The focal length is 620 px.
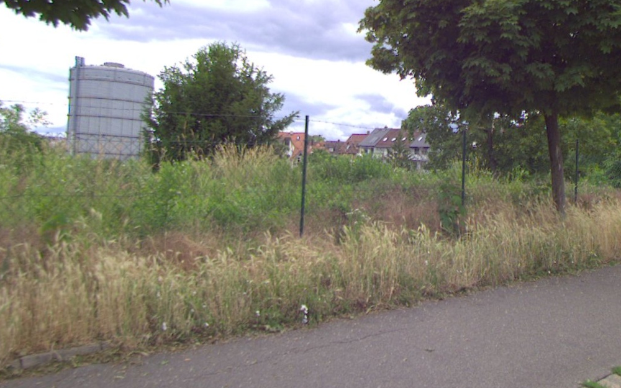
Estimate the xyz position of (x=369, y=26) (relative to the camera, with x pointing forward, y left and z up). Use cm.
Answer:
(847, -83, 226)

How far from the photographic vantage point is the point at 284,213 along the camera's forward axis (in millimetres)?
7460

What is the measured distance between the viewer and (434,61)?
7763 millimetres

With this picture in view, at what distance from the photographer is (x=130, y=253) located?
18.2 feet

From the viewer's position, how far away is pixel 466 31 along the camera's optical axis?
6.87 meters

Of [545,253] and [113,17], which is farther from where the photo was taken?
[545,253]

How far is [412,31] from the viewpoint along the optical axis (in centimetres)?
798

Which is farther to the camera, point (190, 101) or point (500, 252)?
point (190, 101)

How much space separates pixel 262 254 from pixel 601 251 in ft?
16.2

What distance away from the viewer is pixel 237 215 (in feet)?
23.8

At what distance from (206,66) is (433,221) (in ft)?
26.7

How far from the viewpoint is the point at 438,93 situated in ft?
29.8

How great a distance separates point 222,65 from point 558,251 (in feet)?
29.3

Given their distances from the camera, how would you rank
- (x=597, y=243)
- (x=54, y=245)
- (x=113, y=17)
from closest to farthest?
(x=113, y=17)
(x=54, y=245)
(x=597, y=243)

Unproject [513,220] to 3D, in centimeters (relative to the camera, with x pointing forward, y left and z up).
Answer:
(786, -265, -34)

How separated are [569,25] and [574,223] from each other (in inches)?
112

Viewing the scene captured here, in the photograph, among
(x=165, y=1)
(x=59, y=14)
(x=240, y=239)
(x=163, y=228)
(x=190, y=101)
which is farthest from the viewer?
(x=190, y=101)

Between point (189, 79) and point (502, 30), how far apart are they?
9.02 metres

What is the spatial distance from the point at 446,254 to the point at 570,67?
267 centimetres

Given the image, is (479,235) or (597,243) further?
(597,243)

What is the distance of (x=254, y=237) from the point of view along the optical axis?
6.61 metres

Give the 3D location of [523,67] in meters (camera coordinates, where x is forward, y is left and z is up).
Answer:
(7.20, -2.58, 1.47)

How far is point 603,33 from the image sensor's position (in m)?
6.74
